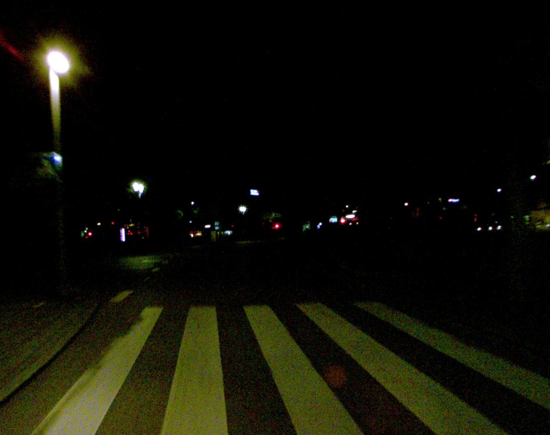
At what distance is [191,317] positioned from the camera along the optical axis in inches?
293

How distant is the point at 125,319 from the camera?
7.26 meters

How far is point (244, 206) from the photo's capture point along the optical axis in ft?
198

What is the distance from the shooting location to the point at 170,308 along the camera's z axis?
816 cm

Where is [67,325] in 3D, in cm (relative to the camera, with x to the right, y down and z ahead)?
(-359, 183, 651)

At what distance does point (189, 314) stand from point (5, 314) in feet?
12.0

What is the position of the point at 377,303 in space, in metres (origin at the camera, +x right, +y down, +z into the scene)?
(1.78, 1.61, 8.19)

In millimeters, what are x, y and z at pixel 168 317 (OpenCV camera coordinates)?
(-2063, 1847, 7420)

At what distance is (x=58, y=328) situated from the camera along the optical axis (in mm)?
6397

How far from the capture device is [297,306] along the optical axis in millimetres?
8042

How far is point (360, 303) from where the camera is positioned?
324 inches

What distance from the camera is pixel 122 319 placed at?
23.6 feet

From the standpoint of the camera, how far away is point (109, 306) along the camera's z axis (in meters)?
8.43

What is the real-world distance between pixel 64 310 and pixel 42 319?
0.79 metres
